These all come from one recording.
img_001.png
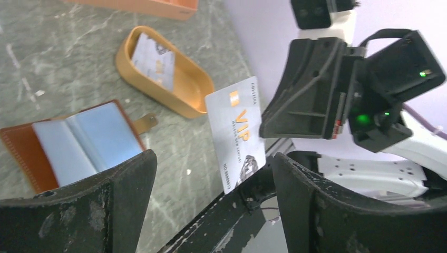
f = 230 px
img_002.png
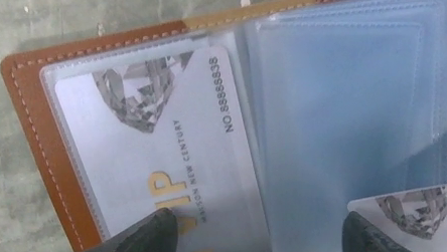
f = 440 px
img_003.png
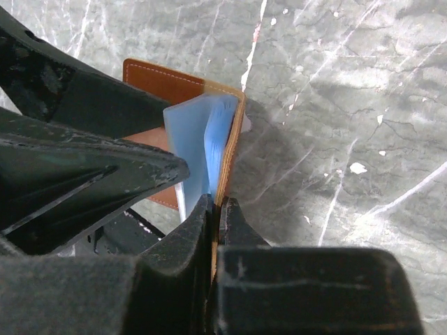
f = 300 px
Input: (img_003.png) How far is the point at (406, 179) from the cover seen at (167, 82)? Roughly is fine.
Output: 15 cm
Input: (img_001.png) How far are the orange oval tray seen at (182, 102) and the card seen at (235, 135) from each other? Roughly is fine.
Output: 24 cm
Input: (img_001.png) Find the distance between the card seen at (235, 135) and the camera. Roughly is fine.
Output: 18 cm
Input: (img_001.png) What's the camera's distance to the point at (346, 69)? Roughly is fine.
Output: 23 cm
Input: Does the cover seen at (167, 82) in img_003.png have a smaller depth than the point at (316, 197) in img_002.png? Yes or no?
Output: no
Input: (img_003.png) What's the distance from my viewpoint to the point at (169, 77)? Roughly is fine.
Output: 19 cm
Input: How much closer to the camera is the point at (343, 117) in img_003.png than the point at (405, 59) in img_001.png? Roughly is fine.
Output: 8 cm
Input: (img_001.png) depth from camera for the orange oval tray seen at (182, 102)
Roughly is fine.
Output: 39 cm
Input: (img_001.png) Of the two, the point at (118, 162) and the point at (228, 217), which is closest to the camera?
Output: the point at (118, 162)
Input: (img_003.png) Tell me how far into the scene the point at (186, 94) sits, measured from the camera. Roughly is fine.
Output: 19 cm
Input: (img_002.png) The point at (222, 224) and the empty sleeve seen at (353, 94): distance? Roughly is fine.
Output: 6 cm
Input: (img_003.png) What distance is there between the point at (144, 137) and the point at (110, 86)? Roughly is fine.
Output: 4 cm
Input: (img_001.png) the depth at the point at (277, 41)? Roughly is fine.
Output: 74 cm
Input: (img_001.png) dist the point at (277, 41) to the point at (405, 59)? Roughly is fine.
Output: 53 cm
